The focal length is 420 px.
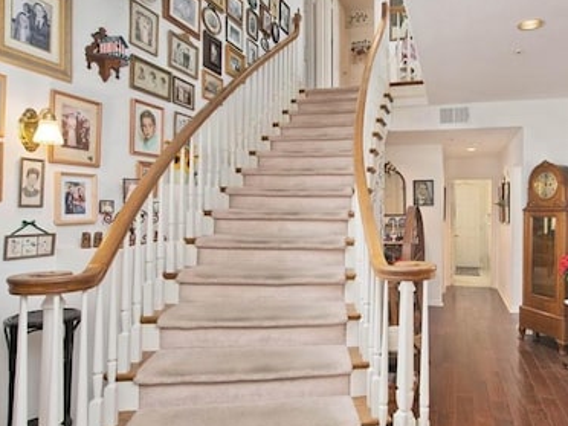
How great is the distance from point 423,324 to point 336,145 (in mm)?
2543

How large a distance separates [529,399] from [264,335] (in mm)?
2076

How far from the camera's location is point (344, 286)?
2.62 metres

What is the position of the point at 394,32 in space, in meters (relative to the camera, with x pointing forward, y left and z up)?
(5.58, -1.54, 2.46)

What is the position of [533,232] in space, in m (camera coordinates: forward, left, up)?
(4.22, -2.80, -0.22)

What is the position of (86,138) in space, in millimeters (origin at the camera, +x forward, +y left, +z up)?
(2694, 1102, 428)

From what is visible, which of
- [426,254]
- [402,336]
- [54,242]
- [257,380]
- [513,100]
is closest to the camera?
[402,336]

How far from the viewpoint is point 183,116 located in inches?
139

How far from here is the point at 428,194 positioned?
618 centimetres

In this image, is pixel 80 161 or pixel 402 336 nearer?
pixel 402 336

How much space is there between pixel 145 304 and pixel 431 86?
341 cm

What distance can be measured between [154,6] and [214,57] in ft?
2.51

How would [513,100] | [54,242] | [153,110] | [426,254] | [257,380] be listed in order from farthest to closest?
[426,254] → [513,100] → [153,110] → [54,242] → [257,380]

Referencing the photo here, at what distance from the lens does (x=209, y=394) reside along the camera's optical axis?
85.1 inches

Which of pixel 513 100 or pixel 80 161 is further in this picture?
pixel 513 100

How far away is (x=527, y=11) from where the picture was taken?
97.1 inches

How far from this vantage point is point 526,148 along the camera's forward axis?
4.39m

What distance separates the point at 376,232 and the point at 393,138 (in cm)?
395

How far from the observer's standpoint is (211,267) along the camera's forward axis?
2.92m

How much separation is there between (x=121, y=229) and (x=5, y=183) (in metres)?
0.63

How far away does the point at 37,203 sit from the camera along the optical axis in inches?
96.1

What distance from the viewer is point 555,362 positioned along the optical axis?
137 inches
